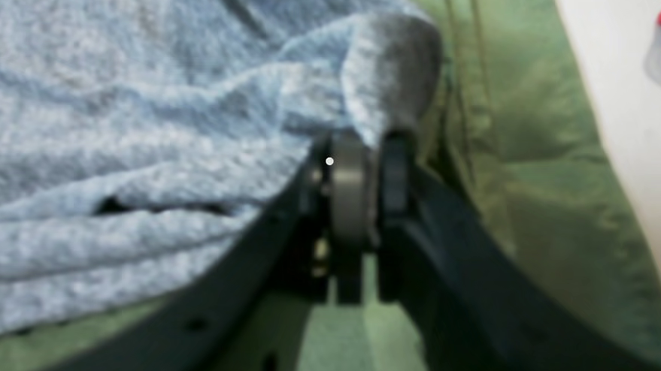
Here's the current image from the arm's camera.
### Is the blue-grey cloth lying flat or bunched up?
Bunched up

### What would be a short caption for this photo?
Gripper over crumpled blue-grey cloth

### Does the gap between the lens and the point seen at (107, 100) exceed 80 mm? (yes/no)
yes

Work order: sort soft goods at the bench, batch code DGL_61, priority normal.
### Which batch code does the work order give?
DGL_61

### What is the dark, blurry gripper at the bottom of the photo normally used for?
Grasping and picking things up

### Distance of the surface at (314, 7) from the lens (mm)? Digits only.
192

